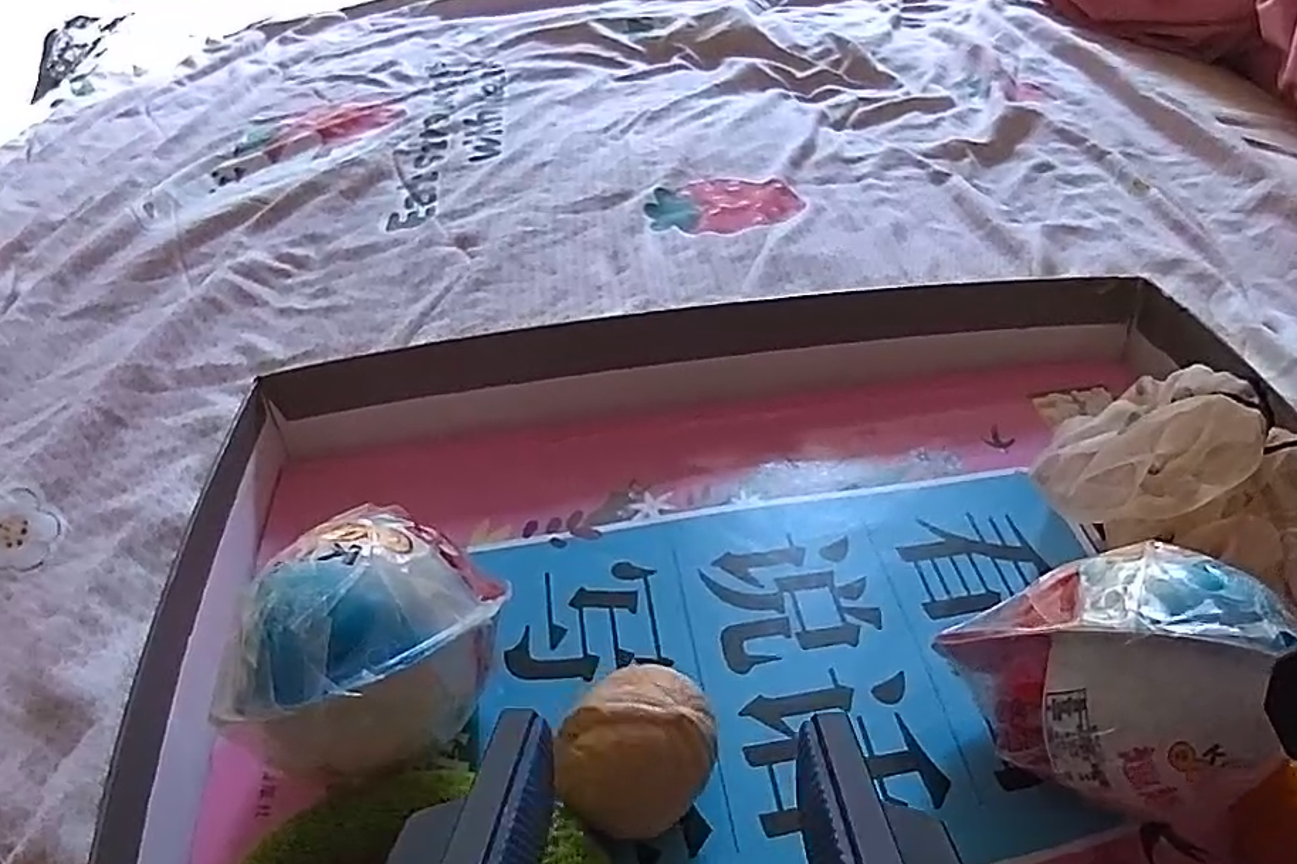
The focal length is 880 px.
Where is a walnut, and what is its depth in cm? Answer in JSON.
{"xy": [635, 761], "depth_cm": 14.8}
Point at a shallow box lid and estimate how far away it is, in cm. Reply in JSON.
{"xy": [698, 342], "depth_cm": 26.8}
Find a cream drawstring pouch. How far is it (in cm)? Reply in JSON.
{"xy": [1195, 474], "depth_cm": 17.6}
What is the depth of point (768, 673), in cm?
19.4
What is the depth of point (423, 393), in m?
0.260
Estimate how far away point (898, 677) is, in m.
0.192
